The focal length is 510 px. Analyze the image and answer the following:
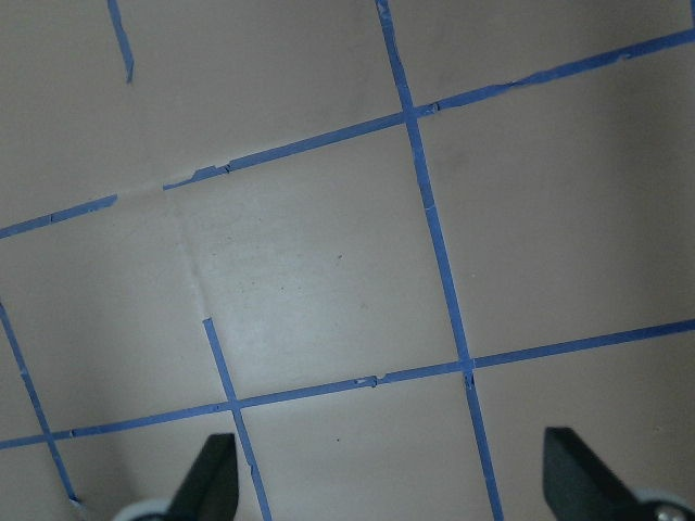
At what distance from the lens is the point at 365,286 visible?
488mm

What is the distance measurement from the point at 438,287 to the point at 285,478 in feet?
0.890

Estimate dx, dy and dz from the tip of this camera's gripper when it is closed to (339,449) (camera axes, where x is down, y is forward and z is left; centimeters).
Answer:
(14.1, 37.0, 2.3)

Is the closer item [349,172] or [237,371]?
[349,172]

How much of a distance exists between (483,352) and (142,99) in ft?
1.336

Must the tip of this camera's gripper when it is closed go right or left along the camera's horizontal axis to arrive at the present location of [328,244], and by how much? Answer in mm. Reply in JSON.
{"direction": "left", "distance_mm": 32}

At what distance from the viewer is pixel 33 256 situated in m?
0.543

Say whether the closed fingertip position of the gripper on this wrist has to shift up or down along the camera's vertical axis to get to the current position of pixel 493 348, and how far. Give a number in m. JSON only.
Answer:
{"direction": "down", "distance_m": 0.026}

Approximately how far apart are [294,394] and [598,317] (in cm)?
30.4

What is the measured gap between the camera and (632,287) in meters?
0.448

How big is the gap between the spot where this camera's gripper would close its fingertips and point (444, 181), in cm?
33.0

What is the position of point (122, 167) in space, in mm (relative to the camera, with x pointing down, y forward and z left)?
(-93, 503, 227)

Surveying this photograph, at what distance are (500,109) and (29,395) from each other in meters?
0.596

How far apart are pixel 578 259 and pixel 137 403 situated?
0.480 metres

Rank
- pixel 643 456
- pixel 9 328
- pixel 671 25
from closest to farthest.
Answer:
pixel 671 25, pixel 643 456, pixel 9 328

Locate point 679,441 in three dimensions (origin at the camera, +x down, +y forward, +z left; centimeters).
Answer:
(16.9, 47.0, -30.8)

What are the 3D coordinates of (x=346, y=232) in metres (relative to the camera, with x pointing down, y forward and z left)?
(-0.026, 0.480, 0.003)

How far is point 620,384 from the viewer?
467 millimetres

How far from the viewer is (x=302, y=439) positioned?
0.535 m

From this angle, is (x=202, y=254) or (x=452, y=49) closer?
(x=452, y=49)

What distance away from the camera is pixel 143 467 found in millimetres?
577

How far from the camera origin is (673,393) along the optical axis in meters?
0.461

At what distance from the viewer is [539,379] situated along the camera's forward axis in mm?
479

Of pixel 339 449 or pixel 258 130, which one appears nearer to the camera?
pixel 258 130

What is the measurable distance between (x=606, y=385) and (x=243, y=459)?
14.90 inches

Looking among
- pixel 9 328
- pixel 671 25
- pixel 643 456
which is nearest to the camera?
pixel 671 25

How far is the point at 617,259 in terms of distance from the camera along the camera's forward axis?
445 mm
